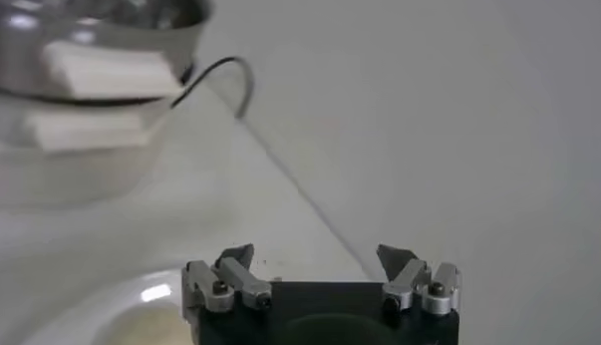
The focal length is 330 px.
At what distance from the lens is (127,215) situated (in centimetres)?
35.2

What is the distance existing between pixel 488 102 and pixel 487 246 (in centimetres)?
17.3

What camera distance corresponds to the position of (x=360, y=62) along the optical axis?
1.576 ft

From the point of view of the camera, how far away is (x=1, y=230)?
0.944 feet

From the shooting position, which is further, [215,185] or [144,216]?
[215,185]

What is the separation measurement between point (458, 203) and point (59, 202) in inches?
17.77

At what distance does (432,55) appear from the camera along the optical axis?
41.3 centimetres

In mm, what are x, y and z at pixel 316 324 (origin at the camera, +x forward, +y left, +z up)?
(130, -6, -61)

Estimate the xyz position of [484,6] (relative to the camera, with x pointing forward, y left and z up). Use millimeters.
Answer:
(363, -207, 186)

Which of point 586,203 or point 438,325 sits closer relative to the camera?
point 438,325

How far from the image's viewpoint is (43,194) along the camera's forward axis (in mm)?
321

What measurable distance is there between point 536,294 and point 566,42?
270mm

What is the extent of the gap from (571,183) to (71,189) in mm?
515

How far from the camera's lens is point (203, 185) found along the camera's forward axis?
16.75 inches

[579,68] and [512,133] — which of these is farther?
[512,133]

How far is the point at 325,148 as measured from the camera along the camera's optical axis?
0.53m

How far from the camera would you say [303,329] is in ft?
0.42
